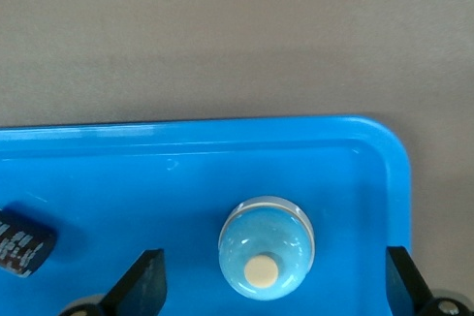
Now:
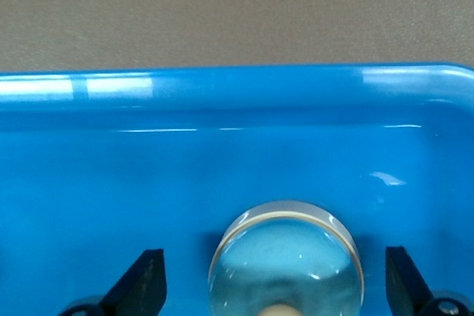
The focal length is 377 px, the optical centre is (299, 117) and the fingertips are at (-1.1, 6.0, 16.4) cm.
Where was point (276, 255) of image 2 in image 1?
[259, 228]
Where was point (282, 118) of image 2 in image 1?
[260, 145]
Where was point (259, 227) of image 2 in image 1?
[249, 212]
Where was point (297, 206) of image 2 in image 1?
[272, 199]
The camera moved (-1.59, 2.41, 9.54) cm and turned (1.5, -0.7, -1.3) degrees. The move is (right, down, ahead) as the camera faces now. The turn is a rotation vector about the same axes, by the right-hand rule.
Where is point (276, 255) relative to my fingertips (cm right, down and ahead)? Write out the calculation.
Match in image 1: (259, 228)
Lens distortion: small
With the camera's turn undone = (259, 228) rotated by (-1.5, 0.7, 1.3) degrees = (261, 238)
Parallax in y = 238 - 255 = -17 px
Pixels from centre = 238 - 117 = 121 px
Depth = (focal length * move down - pixels from centre * move ahead) / parallax = (377 * 2.41 - 121 * 9.54) / (-17) = (908.57 - 1154.34) / (-17) = -245.77 / (-17) = 14.5 cm
Right of the camera = (x - centre x) * depth / focal length = (276 - 299) * 14.5 / 377 = -0.9 cm
Down from the camera = (y - centre y) * depth / focal length = (255 - 117) * 14.5 / 377 = 5.3 cm
From the fingertips = (right, down, depth) - fingertips = (-0.9, 5.3, 14.5) - (-1.1, 6.0, 16.4) = (0.2, -0.7, -1.9) cm
Would closing now pinch that exact spot? yes
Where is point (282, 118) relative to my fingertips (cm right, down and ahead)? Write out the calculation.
Match in image 1: (260, 145)
Lens distortion: small
With the camera's turn undone = (260, 145) rotated by (-1.5, 0.7, 1.3) degrees = (264, 154)
Parallax in y = 154 - 118 = 36 px
Pixels from centre = 154 - 117 = 37 px
Depth = (focal length * move down - pixels from centre * move ahead) / parallax = (377 * 2.41 - 37 * 9.54) / 36 = (908.57 - 352.98) / 36 = 555.59 / 36 = 15.4 cm
Right of the camera = (x - centre x) * depth / focal length = (282 - 299) * 15.4 / 377 = -0.7 cm
Down from the camera = (y - centre y) * depth / focal length = (118 - 117) * 15.4 / 377 = 0.0 cm
From the fingertips = (right, down, depth) - fingertips = (-0.7, 0.0, 15.4) - (-1.1, 6.0, 16.4) = (0.4, -6.0, -1.0) cm
Would closing now pinch that exact spot? no
